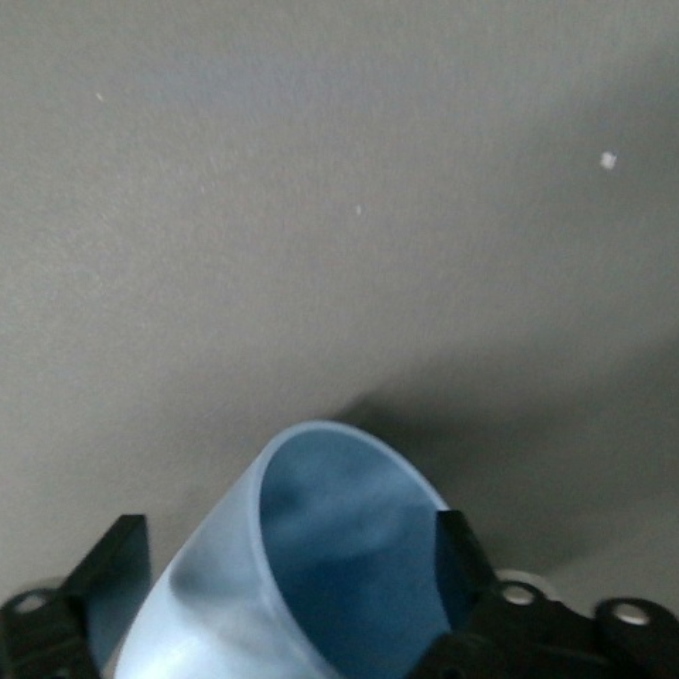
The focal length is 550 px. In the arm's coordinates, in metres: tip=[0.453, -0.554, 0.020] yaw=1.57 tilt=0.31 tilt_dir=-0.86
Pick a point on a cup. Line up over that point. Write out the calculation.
Cup: at (296, 567)
Spot straight below the gripper: (304, 530)
Offset right in the image ~ -0.002 m
Offset up in the image ~ -0.013 m
Image right, in the arm's axes = (cos(yaw), sin(yaw)) = (cos(1.57), sin(1.57)) = (0.001, 1.000)
Image up, in the arm's axes = (-sin(yaw), cos(yaw)) = (-1.000, 0.001)
Move = offset right * image right + offset up * image up = -0.002 * (0.001, 1.000) + (-0.013) * (-1.000, 0.001) = (0.013, -0.002) m
Target = tip + move = (0.453, -0.554) + (0.013, -0.002) = (0.466, -0.556) m
Length of the move = sqrt(0.013**2 + (-0.002)**2) = 0.013 m
Lined up before the move (within 0.02 m)? 0.013 < 0.02, so yes
